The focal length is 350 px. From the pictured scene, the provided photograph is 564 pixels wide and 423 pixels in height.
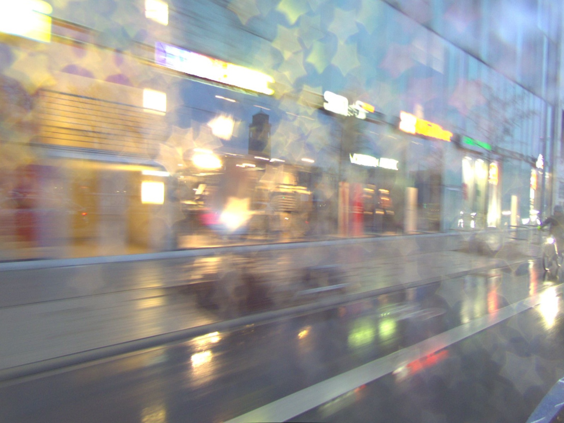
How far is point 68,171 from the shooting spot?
7371mm

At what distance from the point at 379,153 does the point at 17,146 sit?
36.9ft

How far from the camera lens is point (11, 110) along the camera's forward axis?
22.1 feet

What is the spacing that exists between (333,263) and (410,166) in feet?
26.5

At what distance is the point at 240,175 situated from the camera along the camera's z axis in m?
9.89

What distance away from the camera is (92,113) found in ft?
24.7

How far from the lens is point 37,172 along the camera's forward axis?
706 cm

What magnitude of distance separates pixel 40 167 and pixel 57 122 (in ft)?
3.13

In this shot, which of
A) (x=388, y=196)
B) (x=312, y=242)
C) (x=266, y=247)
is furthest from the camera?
(x=388, y=196)

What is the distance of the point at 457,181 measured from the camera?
56.8 ft

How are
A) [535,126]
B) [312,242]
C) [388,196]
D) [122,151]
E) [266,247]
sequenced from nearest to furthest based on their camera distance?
[122,151], [266,247], [312,242], [388,196], [535,126]

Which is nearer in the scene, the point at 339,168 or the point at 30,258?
the point at 30,258

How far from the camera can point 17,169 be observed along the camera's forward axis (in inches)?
269

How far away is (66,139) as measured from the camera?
288 inches

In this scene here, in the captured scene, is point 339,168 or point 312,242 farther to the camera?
point 339,168

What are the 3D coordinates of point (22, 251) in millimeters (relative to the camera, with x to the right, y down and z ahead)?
(-5086, 746, 6996)

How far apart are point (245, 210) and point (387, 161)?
9841 millimetres

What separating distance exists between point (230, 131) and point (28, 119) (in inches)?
179

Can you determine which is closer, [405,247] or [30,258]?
[30,258]

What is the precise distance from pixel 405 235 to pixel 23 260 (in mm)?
12900

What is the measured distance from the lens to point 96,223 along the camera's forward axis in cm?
774

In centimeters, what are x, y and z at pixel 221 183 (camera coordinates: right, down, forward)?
(-847, -383, 4924)

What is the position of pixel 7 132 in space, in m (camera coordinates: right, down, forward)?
(-5.21, -1.45, 6.75)
